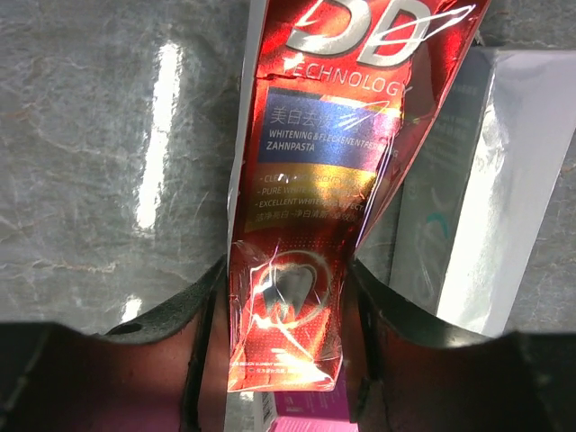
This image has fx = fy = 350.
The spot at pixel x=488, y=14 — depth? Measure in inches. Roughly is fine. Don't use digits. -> Five inches.
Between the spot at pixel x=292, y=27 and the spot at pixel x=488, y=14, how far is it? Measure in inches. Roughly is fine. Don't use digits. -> Four inches.
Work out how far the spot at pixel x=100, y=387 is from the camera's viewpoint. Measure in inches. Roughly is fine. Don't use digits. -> Two inches.
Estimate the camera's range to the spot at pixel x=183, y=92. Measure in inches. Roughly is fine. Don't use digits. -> Five inches.
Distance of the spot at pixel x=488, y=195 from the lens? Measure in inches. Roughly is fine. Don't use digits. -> Five inches.
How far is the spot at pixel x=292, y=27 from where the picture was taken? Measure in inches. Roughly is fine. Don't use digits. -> Four inches.
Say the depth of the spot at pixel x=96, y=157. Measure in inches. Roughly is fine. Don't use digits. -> Six inches.
